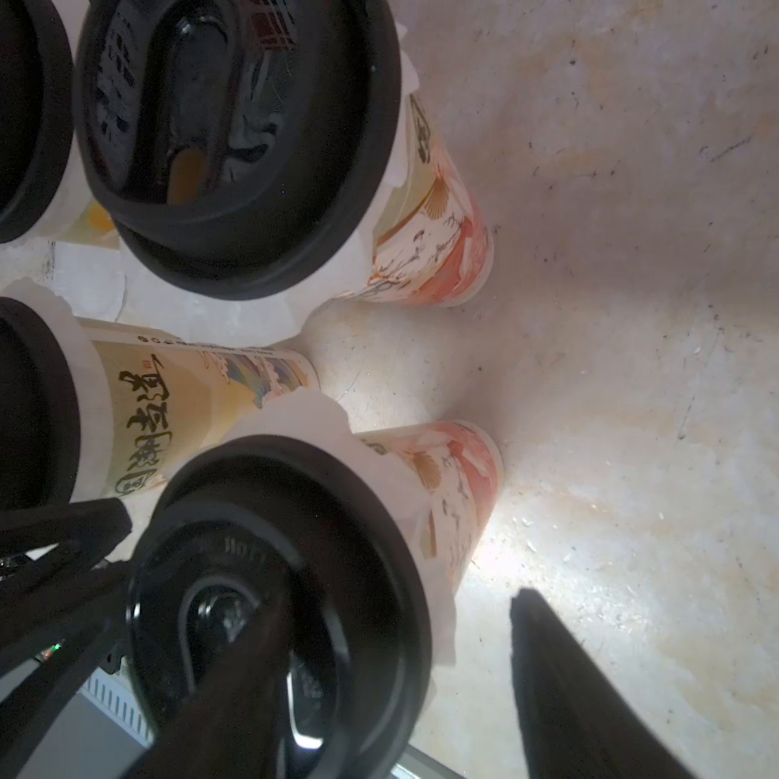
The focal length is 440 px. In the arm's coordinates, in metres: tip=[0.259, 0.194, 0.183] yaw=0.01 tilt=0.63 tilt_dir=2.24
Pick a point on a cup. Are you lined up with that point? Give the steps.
Cup: at (40, 407)
Going straight down, the gripper lands at: (404, 626)
Error right in the image ≈ -0.137 m
Error up in the image ≈ 0.042 m
Image right, in the arm's axes = (cos(yaw), sin(yaw)) = (cos(0.01), sin(0.01)) = (1.000, 0.010)
Image up, in the arm's axes = (-sin(yaw), cos(yaw)) = (-0.010, 1.000)
Move = error right × image right + error up × image up = -0.137 × (1.000, 0.010) + 0.042 × (-0.010, 1.000) = (-0.137, 0.041) m
New position = tip + move = (0.259, 0.194) + (-0.137, 0.041) = (0.122, 0.235) m
Length of the move = √((-0.137)² + 0.041²) = 0.143 m
Lined up (within 0.02 m)? 0.143 ≥ 0.02, so no
